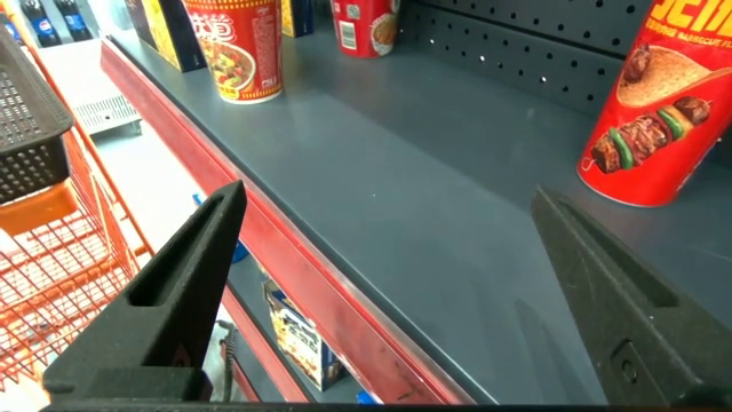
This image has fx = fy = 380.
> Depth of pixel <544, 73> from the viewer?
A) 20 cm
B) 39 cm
B) 39 cm
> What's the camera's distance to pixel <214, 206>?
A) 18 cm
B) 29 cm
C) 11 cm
C) 11 cm
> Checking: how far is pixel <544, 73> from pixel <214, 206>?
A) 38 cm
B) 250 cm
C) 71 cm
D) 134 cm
A) 38 cm
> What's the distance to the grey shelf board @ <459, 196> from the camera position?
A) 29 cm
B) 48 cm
A) 29 cm
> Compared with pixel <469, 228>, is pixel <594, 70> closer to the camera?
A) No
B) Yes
A) No
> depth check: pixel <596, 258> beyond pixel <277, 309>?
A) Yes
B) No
B) No
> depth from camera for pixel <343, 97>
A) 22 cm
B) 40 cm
B) 40 cm
